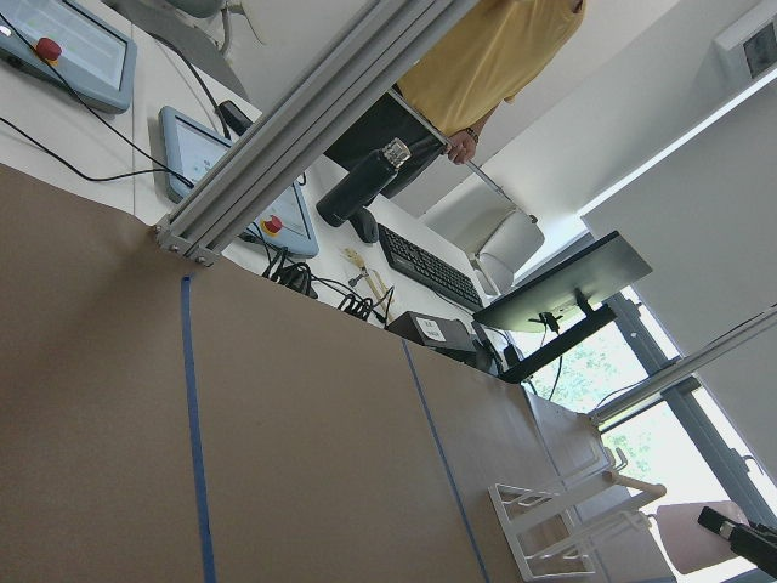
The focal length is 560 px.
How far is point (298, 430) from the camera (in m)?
0.587
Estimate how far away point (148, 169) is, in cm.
83.4
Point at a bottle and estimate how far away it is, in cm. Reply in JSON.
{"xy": [376, 170], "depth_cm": 114.9}
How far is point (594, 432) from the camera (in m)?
1.411
